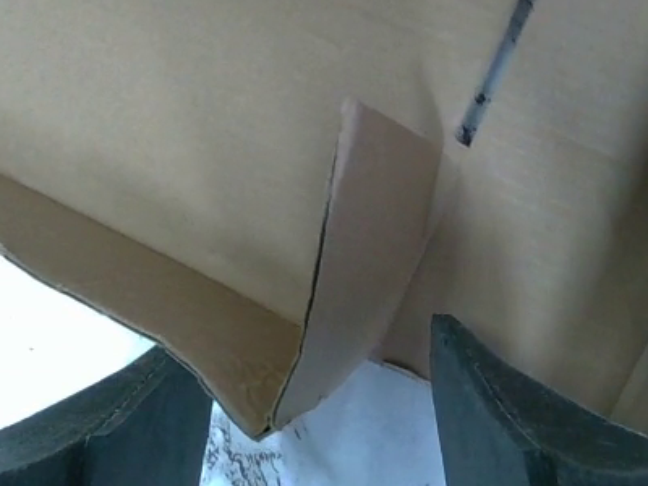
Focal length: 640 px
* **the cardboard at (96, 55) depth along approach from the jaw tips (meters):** 0.079
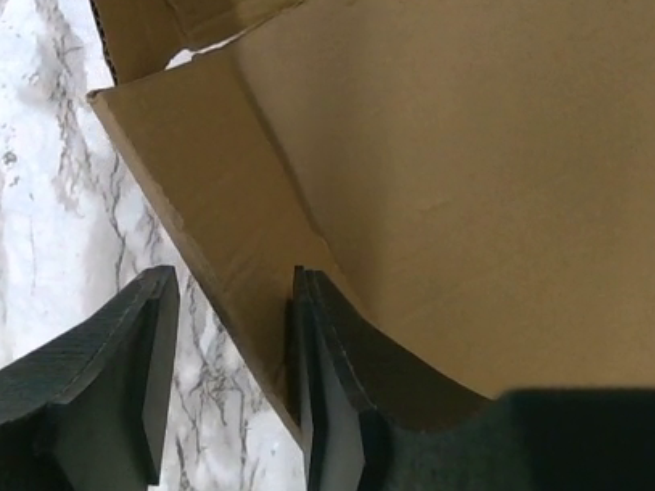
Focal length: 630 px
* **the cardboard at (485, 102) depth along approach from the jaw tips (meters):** 0.062
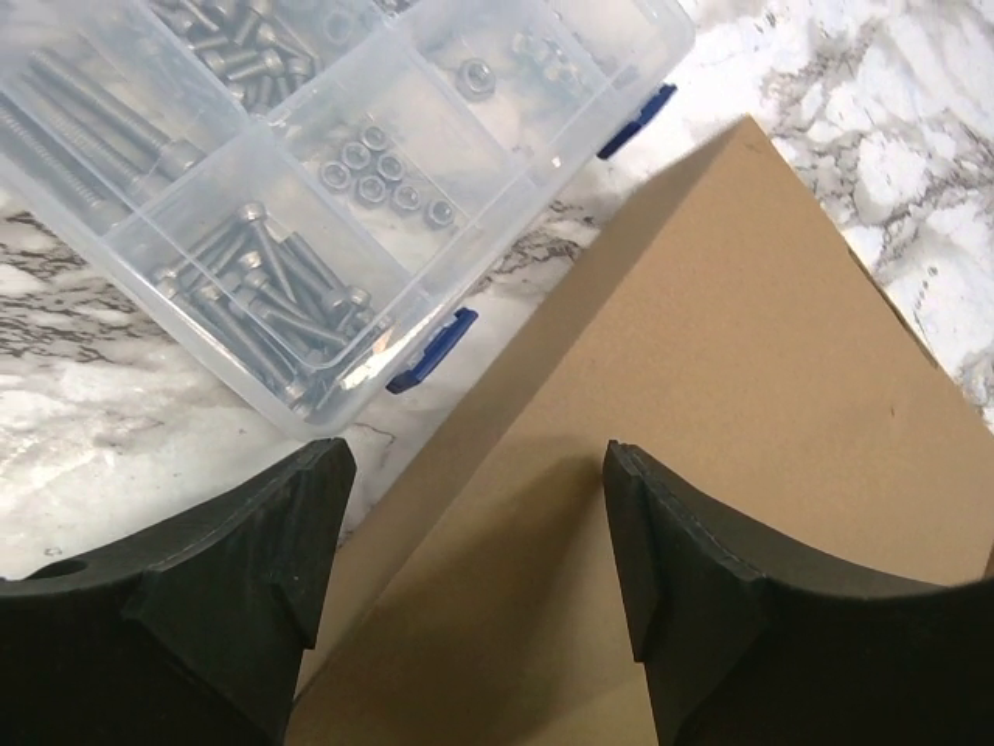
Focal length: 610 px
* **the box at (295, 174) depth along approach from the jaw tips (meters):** 0.091
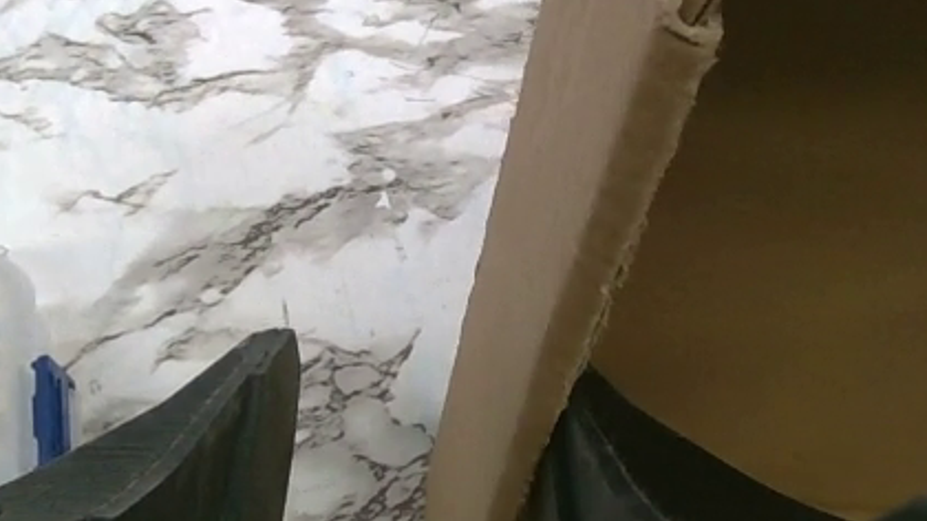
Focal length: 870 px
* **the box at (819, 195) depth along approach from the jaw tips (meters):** 0.026
